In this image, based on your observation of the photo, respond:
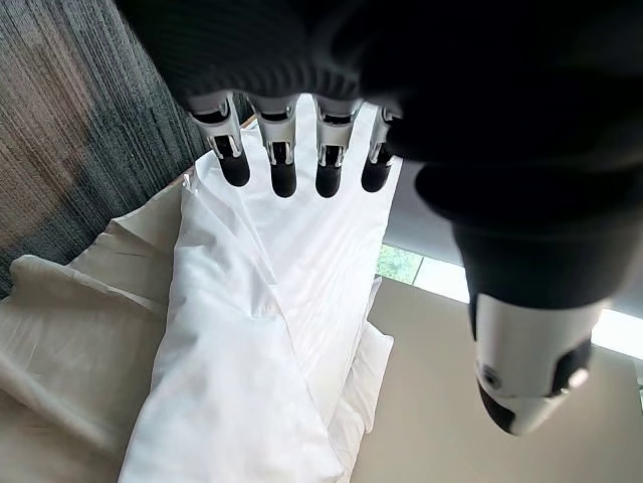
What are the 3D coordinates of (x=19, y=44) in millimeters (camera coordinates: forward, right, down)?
(411, -412, -288)

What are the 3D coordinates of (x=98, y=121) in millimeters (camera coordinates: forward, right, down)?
(542, -394, -239)

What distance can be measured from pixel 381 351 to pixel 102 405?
141.6 cm

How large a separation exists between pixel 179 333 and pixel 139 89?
531 mm

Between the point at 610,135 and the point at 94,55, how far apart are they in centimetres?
69.4

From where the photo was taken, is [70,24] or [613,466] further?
[613,466]

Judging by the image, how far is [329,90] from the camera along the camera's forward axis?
77mm

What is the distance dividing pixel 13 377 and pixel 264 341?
0.229 m

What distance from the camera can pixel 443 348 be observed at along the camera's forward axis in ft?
5.364

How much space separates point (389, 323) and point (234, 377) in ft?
4.809

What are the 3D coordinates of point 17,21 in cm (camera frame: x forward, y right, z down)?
(40.0, -40.8, -31.3)

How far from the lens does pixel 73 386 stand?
0.290m

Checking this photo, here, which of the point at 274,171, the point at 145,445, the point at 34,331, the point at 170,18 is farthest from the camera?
the point at 34,331

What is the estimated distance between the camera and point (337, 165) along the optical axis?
0.517ft

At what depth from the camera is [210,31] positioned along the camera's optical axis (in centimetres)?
6.3

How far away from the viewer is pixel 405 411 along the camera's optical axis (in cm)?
146.1

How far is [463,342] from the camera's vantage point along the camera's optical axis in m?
1.658

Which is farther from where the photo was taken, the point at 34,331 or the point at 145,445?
the point at 34,331

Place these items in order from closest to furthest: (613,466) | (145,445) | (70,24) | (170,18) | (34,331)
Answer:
1. (170,18)
2. (145,445)
3. (34,331)
4. (70,24)
5. (613,466)

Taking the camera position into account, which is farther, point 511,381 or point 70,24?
point 70,24

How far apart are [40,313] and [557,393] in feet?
1.441

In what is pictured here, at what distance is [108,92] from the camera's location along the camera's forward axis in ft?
1.779

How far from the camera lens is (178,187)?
46.4 centimetres
